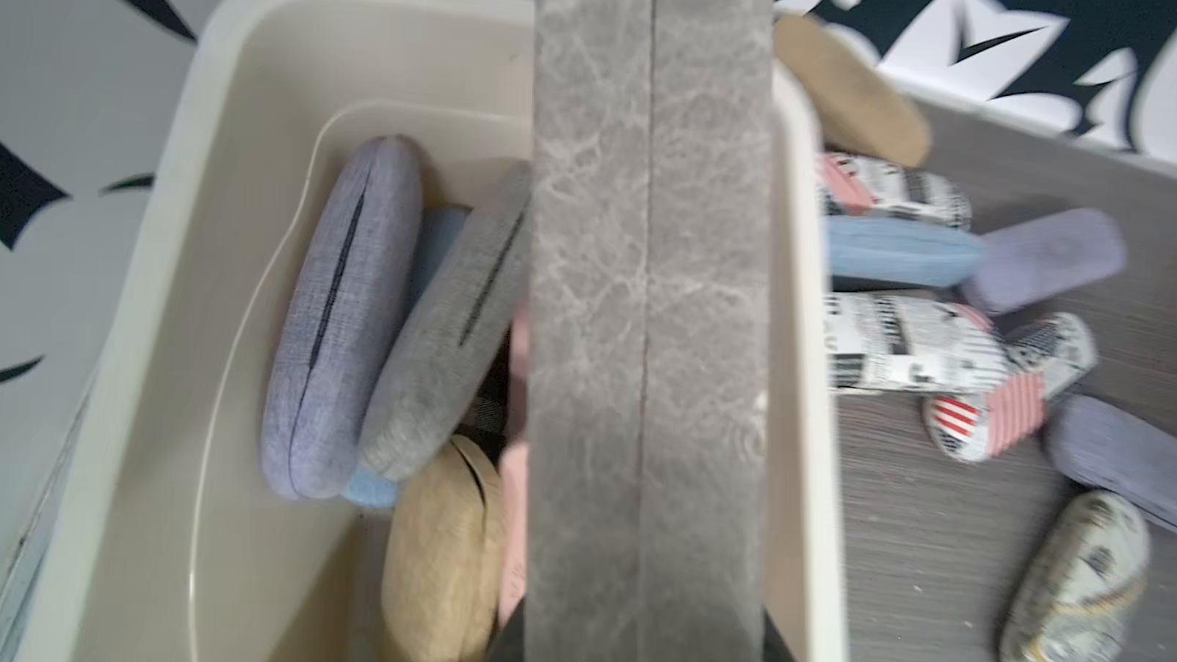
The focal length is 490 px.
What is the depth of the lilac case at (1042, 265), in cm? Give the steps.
Physical size: about 5.7 cm
Opposite edges: (1028, 222), (1053, 296)
Size in the image = sqrt((1053 - 1028)^2 + (296 - 222)^2) = 78 px
Distance from the camera = focal length * physical size / size in the image = 490 * 5.7 / 78 = 35.8 cm
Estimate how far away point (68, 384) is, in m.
0.318
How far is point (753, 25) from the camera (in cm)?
6.3
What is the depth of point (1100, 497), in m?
0.356
